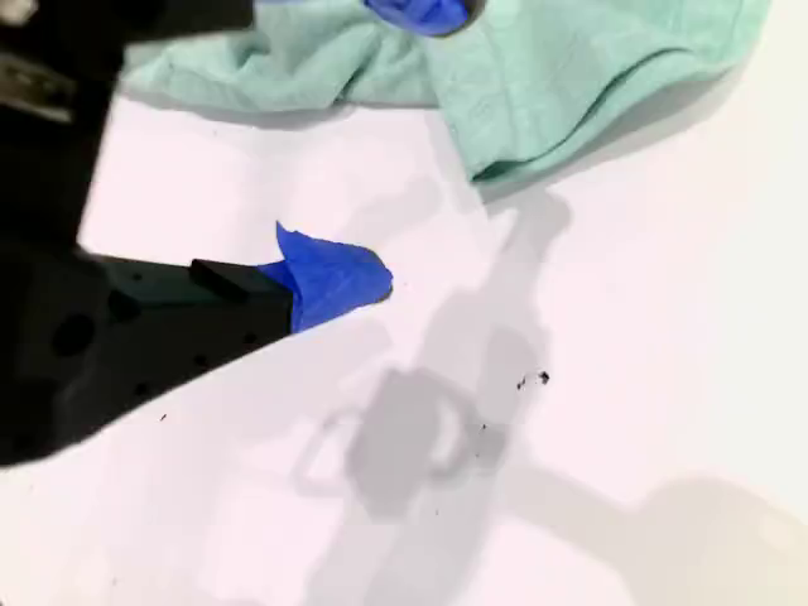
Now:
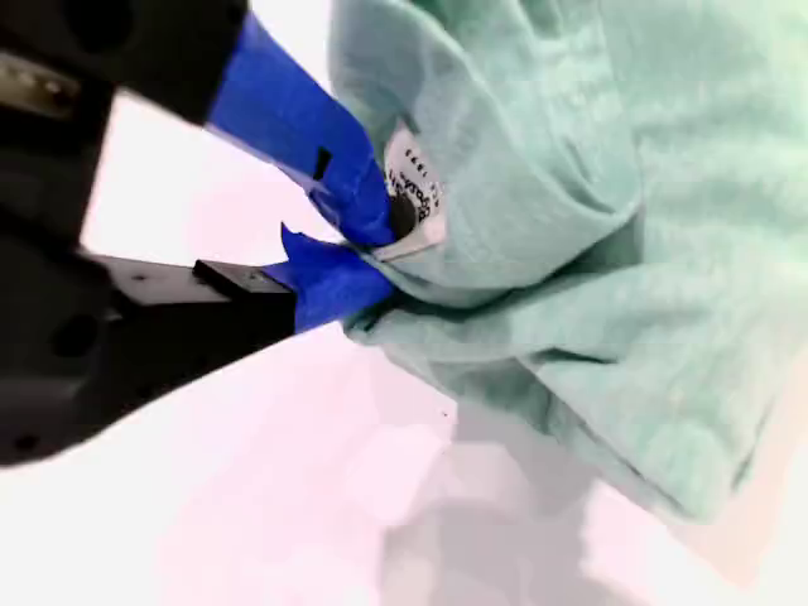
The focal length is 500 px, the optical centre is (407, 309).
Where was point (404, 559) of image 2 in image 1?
[203, 240]
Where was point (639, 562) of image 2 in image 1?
[304, 220]
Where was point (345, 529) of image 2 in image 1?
[175, 229]
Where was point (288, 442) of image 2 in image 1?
[149, 181]
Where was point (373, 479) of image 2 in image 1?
[194, 197]
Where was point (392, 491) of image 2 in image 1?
[203, 203]
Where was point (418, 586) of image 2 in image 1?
[207, 252]
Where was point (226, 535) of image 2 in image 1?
[105, 246]
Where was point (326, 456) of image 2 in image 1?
[170, 187]
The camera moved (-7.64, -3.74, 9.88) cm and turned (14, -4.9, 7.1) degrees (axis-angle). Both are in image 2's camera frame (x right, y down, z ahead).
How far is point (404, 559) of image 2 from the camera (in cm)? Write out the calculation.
In image 1: (203, 240)
Lens distortion: small
Corrected for the turn = (203, 240) rotated by (-14, 4.9, -7.1) degrees = (252, 385)
Parallax in y = 385 - 559 = -174 px
Pixels from centre = 385 - 309 = 76 px
Depth = (focal length * move down - pixels from centre * move ahead) / parallax = (500 * (-3.74) - 76 * 9.88) / (-174) = (-1870 - 750.88) / (-174) = -2620.88 / (-174) = 15.1 cm
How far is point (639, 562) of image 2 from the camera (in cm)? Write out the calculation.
In image 1: (304, 220)
Lens distortion: small
Corrected for the turn = (304, 220) rotated by (-14, 4.9, -7.1) degrees = (346, 354)
Parallax in x = 346 - 639 = -293 px
Pixels from centre = 346 - 407 = -61 px
Depth = (focal length * move right - pixels from centre * move ahead) / parallax = (500 * (-7.64) - (-61) * 9.88) / (-293) = (-3820 - (-602.68)) / (-293) = -3217.32 / (-293) = 11.0 cm
